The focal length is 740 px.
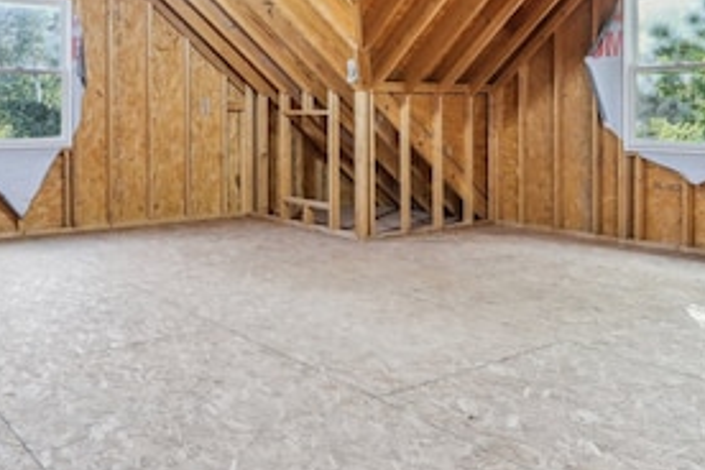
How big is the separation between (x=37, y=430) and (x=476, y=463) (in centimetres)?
148

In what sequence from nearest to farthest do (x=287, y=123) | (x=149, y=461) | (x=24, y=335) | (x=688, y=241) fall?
(x=149, y=461), (x=24, y=335), (x=688, y=241), (x=287, y=123)

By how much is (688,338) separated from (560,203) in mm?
3135

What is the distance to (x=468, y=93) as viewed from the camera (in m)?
6.77

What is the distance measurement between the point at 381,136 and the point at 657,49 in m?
2.47

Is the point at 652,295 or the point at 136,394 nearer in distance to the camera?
the point at 136,394

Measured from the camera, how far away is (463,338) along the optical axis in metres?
3.71

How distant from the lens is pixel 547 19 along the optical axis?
635cm

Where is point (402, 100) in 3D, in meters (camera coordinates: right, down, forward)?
(0.43, -1.18, 6.30)

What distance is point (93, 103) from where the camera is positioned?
6.75m

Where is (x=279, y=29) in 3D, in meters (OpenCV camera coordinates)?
(-0.62, -1.76, 6.07)

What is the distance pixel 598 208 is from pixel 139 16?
15.0 feet

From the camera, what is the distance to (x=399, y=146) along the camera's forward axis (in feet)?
22.0

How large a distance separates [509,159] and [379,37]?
2.18m

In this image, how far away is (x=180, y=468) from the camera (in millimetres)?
2419

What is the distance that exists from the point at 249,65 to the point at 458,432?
17.3 feet

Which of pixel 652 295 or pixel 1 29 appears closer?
pixel 652 295

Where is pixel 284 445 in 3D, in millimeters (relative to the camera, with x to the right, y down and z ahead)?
(-220, 661, 2561)

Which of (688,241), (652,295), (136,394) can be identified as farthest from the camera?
(688,241)

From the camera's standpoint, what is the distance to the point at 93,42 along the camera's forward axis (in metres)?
6.65

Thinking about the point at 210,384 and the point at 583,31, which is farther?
the point at 583,31

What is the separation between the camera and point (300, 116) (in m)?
7.24

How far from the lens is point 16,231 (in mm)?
6581
